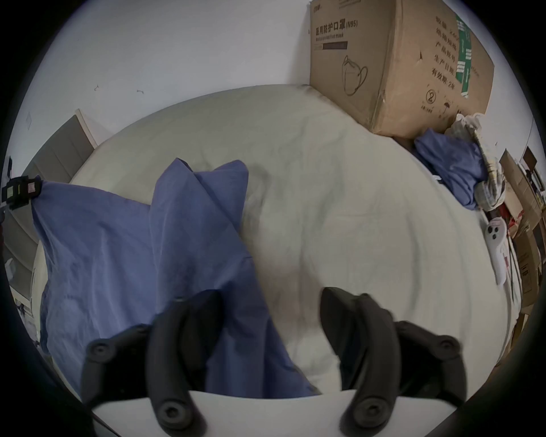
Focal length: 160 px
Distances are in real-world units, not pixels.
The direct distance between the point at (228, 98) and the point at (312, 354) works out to 27.4 inches.
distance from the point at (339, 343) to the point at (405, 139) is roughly 18.0 inches
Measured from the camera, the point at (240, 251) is 6.8 inches away.
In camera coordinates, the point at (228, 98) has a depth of 18.7 inches.
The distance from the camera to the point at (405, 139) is 11.3 inches.
